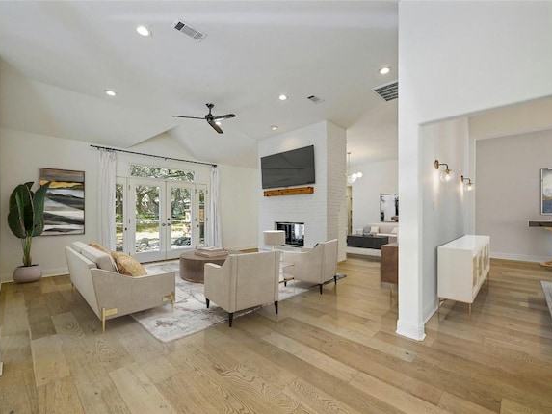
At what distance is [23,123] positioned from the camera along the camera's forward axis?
16.5ft

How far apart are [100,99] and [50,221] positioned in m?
2.70

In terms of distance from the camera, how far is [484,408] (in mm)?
1617

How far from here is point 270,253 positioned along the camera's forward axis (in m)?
3.07

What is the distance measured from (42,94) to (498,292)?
833cm

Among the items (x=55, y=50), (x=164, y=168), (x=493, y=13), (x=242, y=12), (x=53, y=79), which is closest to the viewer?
(x=493, y=13)

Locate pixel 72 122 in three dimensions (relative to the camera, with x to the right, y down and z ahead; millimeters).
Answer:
(-4058, -1692, 5280)

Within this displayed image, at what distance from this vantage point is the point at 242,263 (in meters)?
2.88

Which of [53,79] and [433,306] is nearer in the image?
[433,306]

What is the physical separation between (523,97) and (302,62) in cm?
274

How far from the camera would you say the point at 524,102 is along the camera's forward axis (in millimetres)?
1983

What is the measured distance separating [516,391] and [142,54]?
5334 millimetres

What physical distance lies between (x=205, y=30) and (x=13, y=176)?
15.9 feet

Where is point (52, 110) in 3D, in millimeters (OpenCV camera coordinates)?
(-4166, -1814, 4944)

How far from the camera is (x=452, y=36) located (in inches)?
91.6

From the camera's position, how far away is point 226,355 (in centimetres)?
232

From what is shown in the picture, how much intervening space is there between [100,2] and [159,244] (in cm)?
540

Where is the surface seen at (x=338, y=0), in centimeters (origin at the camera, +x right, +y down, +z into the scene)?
(67, -219, 266)

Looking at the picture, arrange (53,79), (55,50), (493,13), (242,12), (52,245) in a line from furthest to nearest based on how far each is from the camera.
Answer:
(52,245), (53,79), (55,50), (242,12), (493,13)

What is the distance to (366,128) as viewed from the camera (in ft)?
21.6

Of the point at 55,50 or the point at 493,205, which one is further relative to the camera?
the point at 493,205

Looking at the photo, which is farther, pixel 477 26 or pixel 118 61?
pixel 118 61

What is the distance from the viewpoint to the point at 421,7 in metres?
2.51
